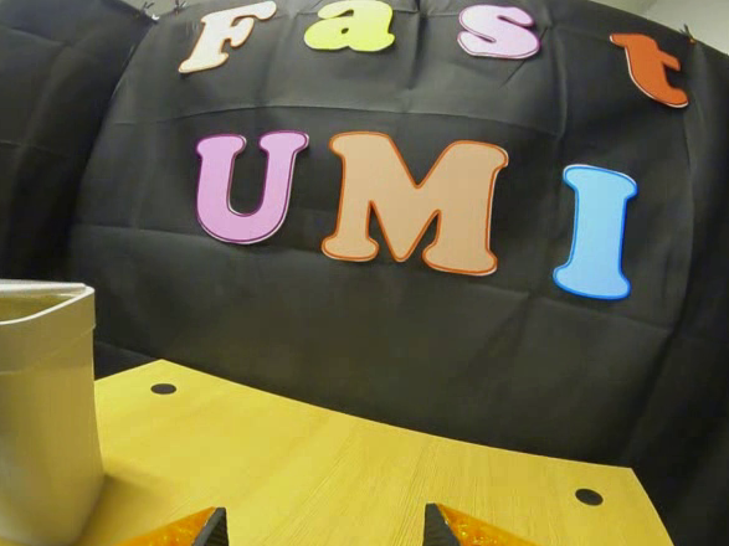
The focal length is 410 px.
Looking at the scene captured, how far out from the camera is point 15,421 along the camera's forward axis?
202 millimetres

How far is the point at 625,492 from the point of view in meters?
0.52

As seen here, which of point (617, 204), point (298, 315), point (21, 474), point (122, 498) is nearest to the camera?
point (21, 474)

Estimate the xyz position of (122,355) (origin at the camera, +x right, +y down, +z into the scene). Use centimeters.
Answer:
(-66.7, 22.7, 96.7)

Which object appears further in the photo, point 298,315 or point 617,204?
point 298,315

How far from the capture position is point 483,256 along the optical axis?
0.78 metres

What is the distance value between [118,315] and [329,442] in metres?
0.75

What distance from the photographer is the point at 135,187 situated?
1.01 meters

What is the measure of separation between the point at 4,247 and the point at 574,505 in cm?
143.8

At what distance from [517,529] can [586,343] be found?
17.22 inches

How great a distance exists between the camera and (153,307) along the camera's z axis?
3.124 ft

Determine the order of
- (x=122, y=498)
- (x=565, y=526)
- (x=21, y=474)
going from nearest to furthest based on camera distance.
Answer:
(x=21, y=474) → (x=122, y=498) → (x=565, y=526)

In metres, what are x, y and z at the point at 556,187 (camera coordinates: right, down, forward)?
(0.379, -0.211, 0.741)

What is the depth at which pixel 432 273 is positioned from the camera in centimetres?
80.0

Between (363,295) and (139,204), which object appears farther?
(139,204)

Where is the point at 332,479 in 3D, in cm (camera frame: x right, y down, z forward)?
(-3.9, 31.4, 48.7)

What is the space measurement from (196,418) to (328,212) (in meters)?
0.54

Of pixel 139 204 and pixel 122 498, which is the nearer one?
pixel 122 498

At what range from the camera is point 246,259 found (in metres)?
0.91

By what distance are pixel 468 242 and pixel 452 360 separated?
26.3cm

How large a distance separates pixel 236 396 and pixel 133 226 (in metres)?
0.63

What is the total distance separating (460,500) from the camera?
472 mm

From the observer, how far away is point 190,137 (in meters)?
0.98
